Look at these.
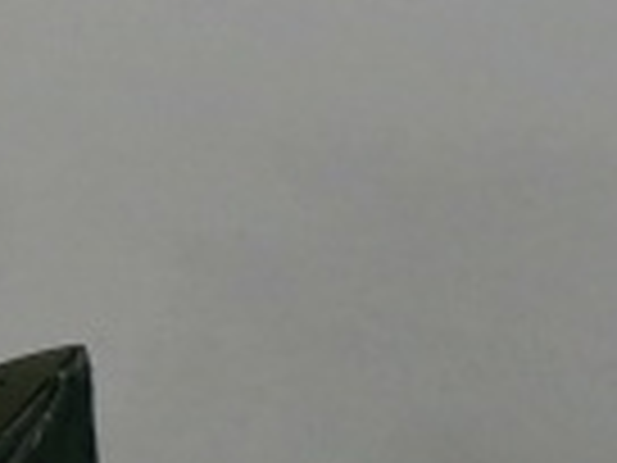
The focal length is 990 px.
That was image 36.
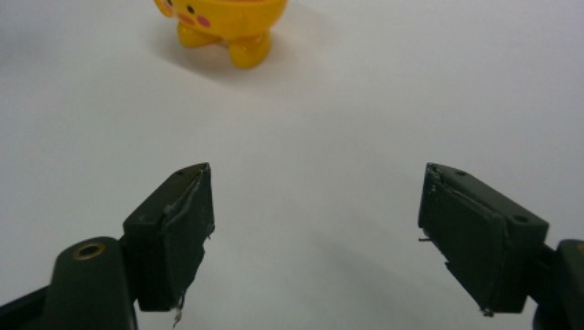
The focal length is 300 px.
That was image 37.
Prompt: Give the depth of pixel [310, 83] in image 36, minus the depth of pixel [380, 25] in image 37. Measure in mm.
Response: -60

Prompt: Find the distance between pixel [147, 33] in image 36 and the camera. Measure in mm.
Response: 207

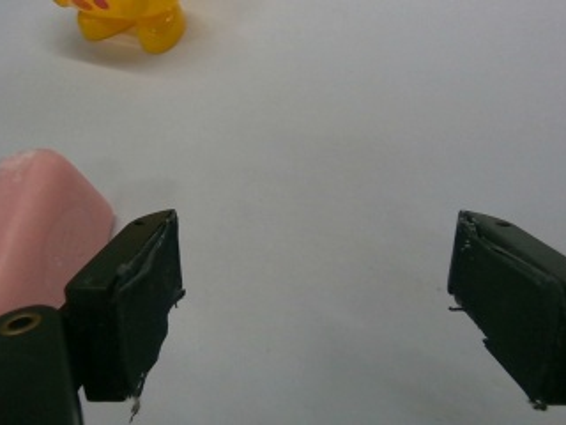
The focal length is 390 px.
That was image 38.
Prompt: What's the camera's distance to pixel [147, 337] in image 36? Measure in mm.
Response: 161

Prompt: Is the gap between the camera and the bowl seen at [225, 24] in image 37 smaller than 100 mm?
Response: no

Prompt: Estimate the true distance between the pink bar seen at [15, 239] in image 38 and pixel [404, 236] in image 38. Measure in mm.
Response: 154

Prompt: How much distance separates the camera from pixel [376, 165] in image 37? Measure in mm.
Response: 178

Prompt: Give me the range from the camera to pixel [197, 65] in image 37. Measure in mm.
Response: 246

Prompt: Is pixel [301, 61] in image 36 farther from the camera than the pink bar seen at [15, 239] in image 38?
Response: yes

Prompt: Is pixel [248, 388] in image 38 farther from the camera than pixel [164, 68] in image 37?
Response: no

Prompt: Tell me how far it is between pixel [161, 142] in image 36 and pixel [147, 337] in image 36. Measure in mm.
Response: 43

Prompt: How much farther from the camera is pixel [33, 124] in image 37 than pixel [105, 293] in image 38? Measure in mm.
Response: 160

